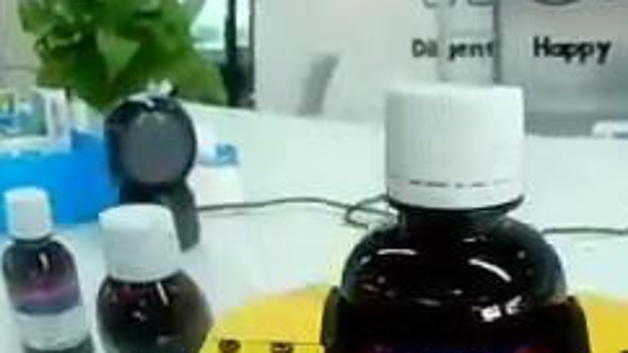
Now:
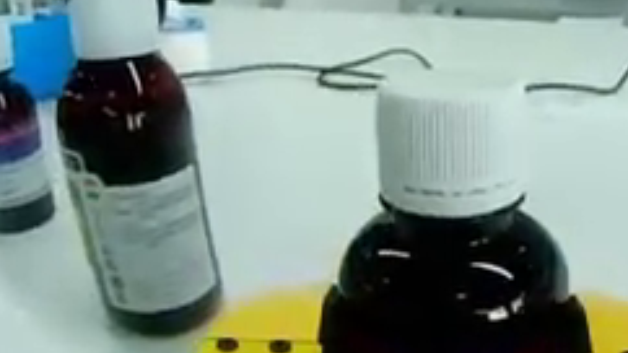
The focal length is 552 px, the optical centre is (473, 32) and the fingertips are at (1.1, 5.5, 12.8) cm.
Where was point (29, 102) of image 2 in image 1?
[69, 259]
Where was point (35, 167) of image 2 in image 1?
[75, 318]
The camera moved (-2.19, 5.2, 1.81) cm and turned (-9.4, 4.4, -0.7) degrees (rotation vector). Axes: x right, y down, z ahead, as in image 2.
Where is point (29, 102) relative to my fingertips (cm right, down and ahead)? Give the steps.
Same point in image 1: (69, 259)
Lens distortion: too large to triangulate
Depth by eye: about 20.3 cm
Right of the camera: about -21.7 cm
Down from the camera: about 3.4 cm
Offset = (right, down, depth) - fingertips = (-21.7, 3.4, 20.3) - (1.1, 5.5, 12.8) = (-22.8, -2.1, 7.5) cm
Would the fingertips close on that exact spot? no
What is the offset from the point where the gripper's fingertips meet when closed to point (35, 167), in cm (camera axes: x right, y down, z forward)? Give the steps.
Same point in image 1: (75, 318)
Lens distortion: too large to triangulate
Depth by eye: about 19.9 cm
Right of the camera: about -21.4 cm
Down from the camera: about 6.6 cm
Offset = (right, down, depth) - fingertips = (-21.4, 6.6, 19.9) - (1.1, 5.5, 12.8) = (-22.5, 1.1, 7.1) cm
Would the fingertips close on that exact spot? no
